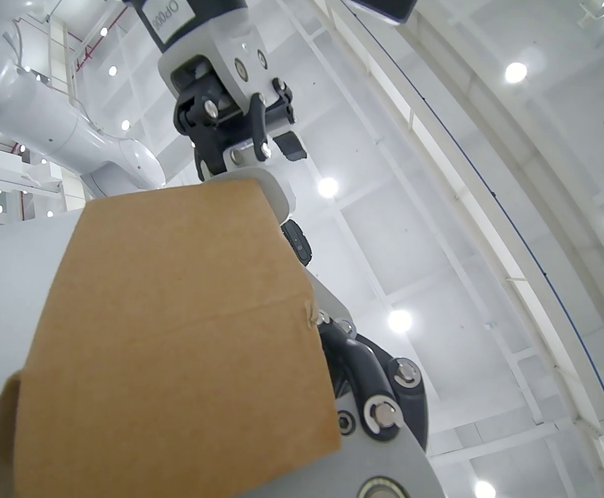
| the spot at pixel <317, 36> rearward offset from the spot at pixel <531, 487> | 6.2 feet |
| distance from camera to the spot at pixel <519, 414> | 13.2 feet |
| farther from lens, the spot at pixel <291, 11> or the spot at pixel <187, 97> | the spot at pixel <291, 11> |
| depth reading for the spot at pixel <427, 326> | 15.0 feet |
| Euclidean the spot at pixel <531, 487>–the spot at pixel <291, 11> | 34.9 feet |
